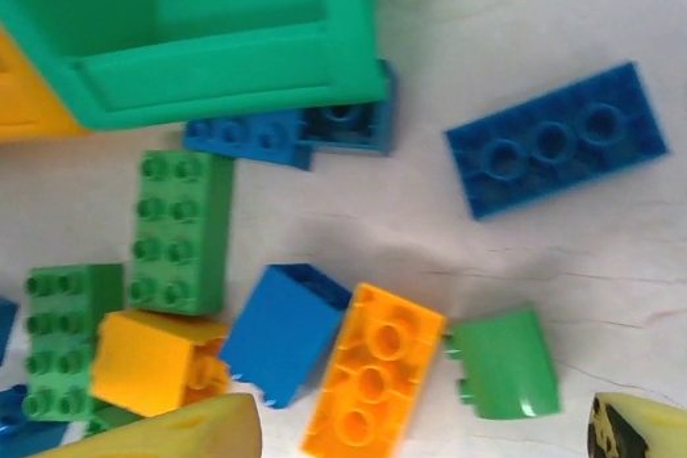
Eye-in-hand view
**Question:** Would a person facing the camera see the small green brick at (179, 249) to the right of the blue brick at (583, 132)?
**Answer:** yes

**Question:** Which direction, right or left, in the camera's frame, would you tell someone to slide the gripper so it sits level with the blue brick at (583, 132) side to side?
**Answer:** right

